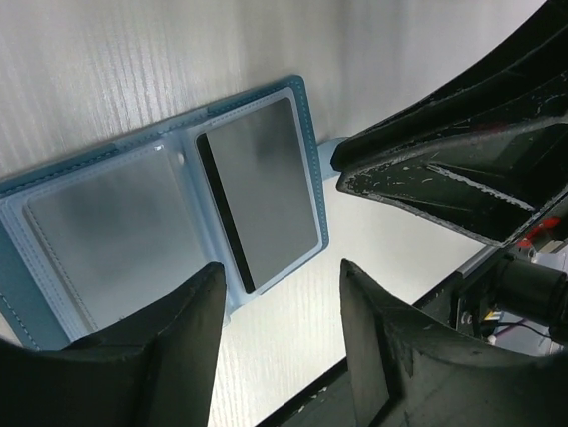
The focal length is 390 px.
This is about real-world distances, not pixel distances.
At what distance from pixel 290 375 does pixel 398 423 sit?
7.74 inches

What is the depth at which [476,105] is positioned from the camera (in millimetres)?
155

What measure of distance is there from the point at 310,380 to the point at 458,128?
0.199m

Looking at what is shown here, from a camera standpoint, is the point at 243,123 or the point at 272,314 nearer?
the point at 243,123

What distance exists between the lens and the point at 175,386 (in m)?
0.080

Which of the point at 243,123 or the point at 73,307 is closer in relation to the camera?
the point at 73,307

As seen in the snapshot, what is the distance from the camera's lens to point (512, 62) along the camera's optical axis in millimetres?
153

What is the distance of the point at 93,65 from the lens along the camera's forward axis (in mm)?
137

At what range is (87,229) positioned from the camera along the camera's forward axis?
0.146 metres

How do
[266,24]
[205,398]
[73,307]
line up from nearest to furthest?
[205,398], [73,307], [266,24]

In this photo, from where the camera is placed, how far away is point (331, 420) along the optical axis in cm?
29.8

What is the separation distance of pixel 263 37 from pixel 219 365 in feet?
0.553

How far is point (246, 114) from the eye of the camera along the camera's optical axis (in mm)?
181

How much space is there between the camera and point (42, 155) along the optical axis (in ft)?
0.435

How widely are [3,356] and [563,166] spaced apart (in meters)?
0.179

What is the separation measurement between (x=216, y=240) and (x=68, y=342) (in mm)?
73

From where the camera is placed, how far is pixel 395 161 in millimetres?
156

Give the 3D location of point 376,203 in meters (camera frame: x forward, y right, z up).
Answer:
(0.272, 0.064, 0.007)

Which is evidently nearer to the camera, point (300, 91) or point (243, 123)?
point (243, 123)

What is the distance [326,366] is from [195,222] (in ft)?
0.545

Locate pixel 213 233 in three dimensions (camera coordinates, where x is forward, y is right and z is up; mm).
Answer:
(182, -33, -9)

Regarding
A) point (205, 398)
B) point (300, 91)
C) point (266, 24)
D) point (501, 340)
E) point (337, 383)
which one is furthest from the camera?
point (501, 340)

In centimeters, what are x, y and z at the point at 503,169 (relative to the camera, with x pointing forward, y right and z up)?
(16.2, 9.1, 1.8)
